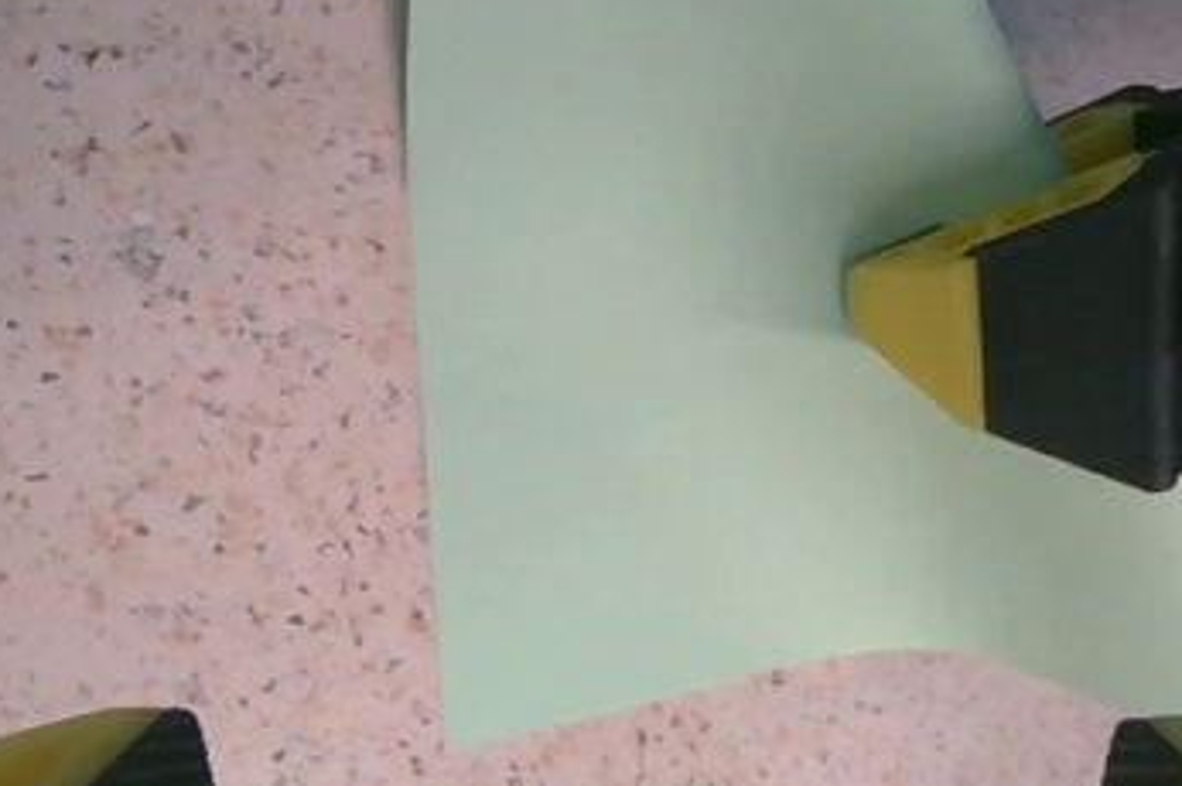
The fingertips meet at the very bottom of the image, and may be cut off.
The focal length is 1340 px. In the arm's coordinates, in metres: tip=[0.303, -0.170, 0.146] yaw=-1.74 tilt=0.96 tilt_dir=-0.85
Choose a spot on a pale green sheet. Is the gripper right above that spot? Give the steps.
Pale green sheet: at (708, 52)
Going straight down, the gripper lands at: (38, 674)
Gap right in the picture ≈ 0.109 m
Gap up in the picture ≈ 0.117 m
Picture right, in the arm's axes = (cos(yaw), sin(yaw)) = (cos(-1.74), sin(-1.74)) = (-0.168, -0.986)
Picture up, in the arm's axes = (-sin(yaw), cos(yaw)) = (0.986, -0.168)
Move = gap right × picture right + gap up × picture up = 0.109 × (-0.168, -0.986) + 0.117 × (0.986, -0.168) = (0.097, -0.127) m
New position = tip + move = (0.303, -0.170) + (0.097, -0.127) = (0.400, -0.297) m
Length of the move = √(0.097² + (-0.127)²) = 0.160 m
Lined up (within 0.02 m)? 0.160 ≥ 0.02, so no
